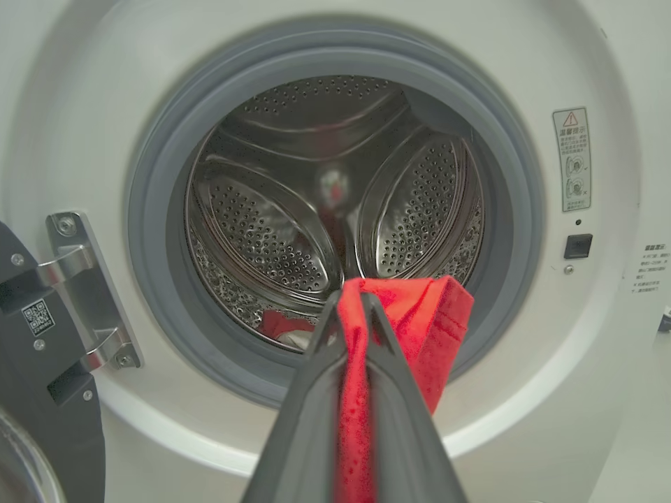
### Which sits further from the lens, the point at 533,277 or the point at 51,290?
The point at 533,277

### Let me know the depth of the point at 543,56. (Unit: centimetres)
19.5 centimetres

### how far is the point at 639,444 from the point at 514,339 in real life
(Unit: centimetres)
51.4 centimetres

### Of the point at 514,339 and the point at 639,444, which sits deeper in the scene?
The point at 639,444

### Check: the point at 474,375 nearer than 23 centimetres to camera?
No

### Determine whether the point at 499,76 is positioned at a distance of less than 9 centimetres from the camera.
No

